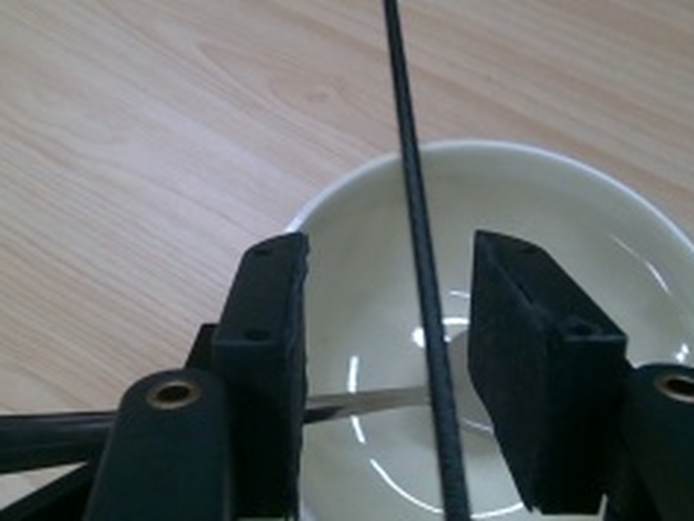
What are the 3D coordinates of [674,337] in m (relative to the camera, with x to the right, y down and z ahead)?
(0.088, 0.020, 0.173)

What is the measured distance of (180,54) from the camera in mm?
287

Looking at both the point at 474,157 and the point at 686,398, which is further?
the point at 474,157

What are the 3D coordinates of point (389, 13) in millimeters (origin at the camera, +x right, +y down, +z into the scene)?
(20, -118, 301)

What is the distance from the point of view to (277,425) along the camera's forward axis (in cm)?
7.5

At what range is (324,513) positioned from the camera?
0.146 m

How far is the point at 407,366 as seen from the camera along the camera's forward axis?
19.8 centimetres

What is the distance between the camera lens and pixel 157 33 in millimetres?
292

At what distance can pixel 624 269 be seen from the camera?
181mm

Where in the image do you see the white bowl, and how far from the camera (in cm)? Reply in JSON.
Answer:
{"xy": [598, 236], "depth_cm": 18.3}

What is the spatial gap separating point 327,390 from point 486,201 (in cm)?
7.3

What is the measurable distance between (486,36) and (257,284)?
248 millimetres

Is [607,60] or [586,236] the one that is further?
[607,60]

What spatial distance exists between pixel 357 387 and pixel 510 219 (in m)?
0.068

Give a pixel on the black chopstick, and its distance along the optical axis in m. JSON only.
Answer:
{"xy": [416, 210], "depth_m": 0.183}

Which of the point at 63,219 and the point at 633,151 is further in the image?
the point at 633,151

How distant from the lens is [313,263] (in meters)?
0.172

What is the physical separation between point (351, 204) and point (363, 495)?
0.078 metres

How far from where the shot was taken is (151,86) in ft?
0.909
